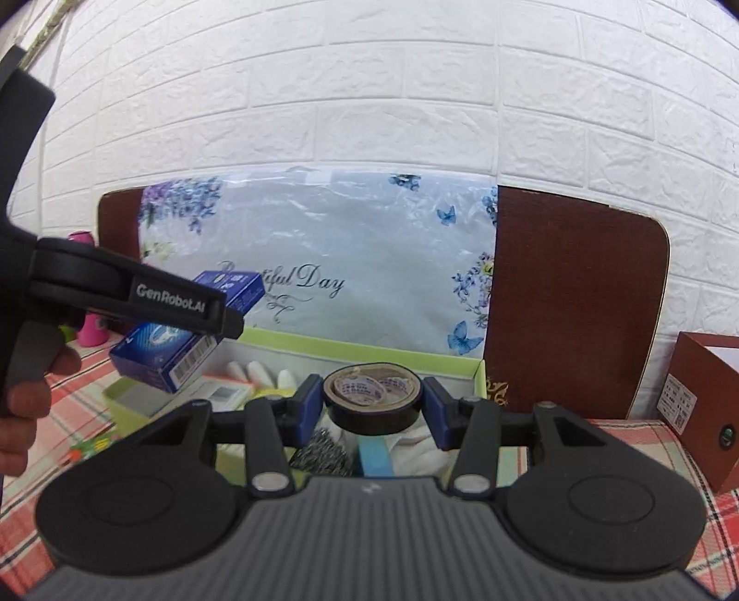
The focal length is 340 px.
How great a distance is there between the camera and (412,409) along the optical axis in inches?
4.80

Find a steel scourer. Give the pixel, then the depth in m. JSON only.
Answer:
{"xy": [324, 456], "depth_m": 0.233}

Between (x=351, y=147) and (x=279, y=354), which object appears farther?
(x=351, y=147)

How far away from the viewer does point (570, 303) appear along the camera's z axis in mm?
315

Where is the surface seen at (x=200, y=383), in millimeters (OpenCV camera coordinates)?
(-175, 85, 315)

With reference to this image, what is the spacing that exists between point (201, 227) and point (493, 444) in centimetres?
42.9

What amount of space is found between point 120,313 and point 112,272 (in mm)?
15

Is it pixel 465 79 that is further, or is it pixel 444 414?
pixel 465 79

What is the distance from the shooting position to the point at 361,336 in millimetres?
381

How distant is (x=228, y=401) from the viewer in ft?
0.94

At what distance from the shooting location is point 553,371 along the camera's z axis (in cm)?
33.5

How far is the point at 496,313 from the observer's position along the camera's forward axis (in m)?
0.34

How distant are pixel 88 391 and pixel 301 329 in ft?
1.00

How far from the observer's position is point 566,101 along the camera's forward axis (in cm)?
28.0

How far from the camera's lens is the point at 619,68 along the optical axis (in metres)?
0.25

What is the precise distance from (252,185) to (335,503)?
0.38m

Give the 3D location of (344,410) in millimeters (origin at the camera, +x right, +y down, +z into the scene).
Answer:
(-9, 40, 120)

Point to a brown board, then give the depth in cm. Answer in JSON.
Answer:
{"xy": [578, 305], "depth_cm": 31.3}

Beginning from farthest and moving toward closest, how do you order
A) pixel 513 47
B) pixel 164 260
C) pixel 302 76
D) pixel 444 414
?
pixel 164 260, pixel 302 76, pixel 513 47, pixel 444 414

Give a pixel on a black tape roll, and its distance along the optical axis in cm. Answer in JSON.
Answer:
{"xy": [372, 398], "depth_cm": 12.5}
